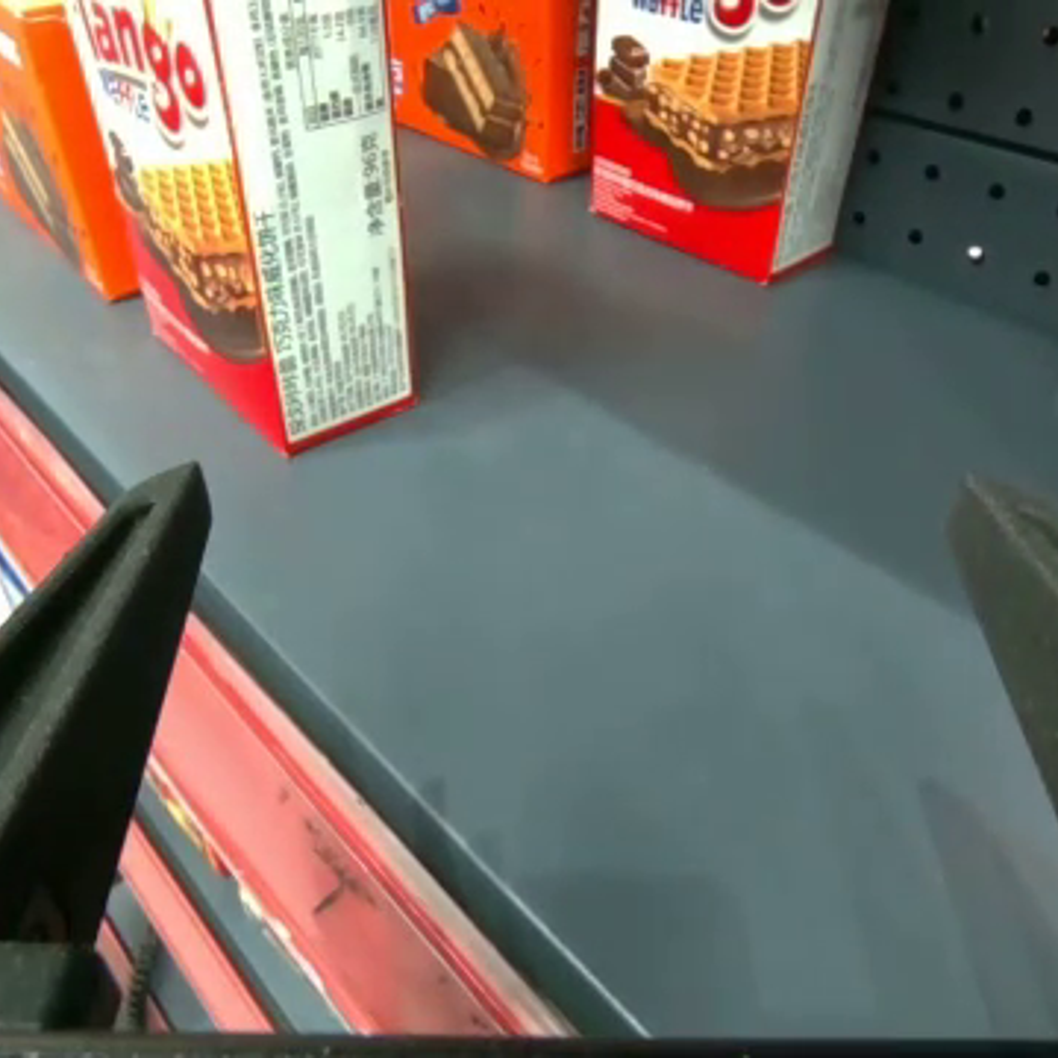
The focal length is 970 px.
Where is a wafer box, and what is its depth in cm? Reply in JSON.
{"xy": [733, 77], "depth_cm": 35.0}
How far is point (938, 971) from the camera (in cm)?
17.1
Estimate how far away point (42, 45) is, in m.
0.339
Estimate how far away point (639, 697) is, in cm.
22.0
